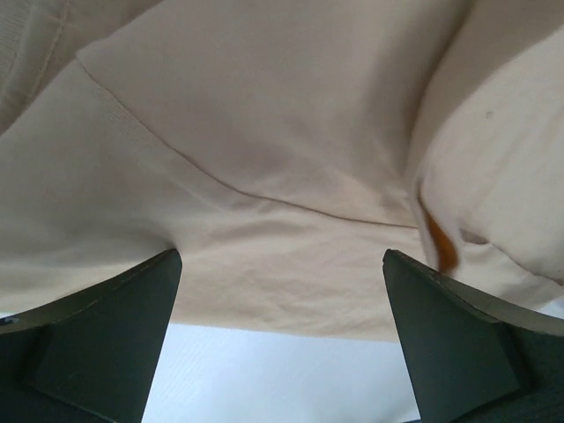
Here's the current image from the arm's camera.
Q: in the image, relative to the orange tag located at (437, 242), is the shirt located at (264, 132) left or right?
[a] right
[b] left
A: [b] left
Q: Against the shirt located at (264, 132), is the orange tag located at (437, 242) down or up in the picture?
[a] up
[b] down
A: [b] down
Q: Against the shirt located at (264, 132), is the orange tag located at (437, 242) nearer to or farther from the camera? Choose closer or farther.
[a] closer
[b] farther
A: [b] farther
